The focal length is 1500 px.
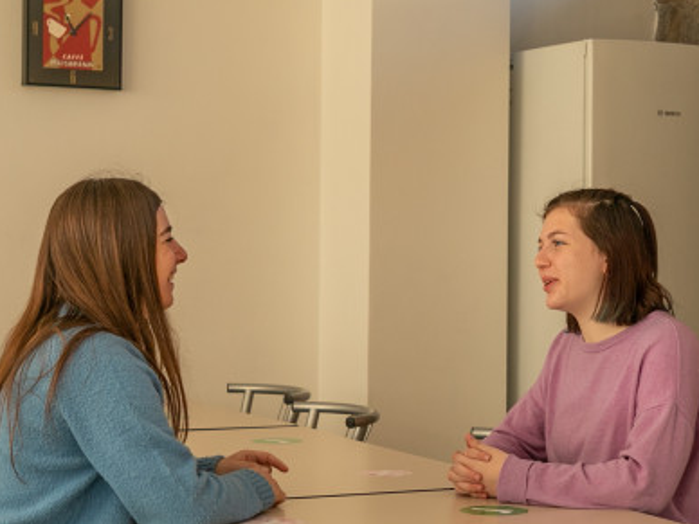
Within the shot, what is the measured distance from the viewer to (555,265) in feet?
8.56

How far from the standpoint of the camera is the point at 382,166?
4800 mm

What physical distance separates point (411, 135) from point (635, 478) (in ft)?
8.52

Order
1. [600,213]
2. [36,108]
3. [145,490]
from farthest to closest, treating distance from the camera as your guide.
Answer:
[36,108] > [600,213] > [145,490]

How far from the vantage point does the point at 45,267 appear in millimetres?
2326

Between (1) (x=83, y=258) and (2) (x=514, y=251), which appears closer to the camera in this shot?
(1) (x=83, y=258)

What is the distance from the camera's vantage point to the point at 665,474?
237cm

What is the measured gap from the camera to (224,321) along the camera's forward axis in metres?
4.99

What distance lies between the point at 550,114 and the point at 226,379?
138 cm

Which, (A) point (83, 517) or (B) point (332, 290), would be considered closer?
(A) point (83, 517)

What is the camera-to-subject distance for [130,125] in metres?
4.82

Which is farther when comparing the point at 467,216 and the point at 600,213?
the point at 467,216

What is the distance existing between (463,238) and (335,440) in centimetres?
174

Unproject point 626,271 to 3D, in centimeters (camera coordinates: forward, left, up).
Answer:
(258, -48, -2)

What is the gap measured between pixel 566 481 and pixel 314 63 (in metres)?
2.95

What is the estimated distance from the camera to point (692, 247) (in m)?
4.83

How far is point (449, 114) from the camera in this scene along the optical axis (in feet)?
16.0

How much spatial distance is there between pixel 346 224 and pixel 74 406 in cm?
282

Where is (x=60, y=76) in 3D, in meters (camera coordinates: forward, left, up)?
(4.70, 0.90, 0.58)

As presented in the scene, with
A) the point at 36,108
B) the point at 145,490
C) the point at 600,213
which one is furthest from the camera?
the point at 36,108

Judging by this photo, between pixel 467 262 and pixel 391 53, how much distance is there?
0.72 meters

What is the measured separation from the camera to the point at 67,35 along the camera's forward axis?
469 cm

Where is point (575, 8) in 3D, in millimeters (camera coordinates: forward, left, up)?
(5358, -808, 908)
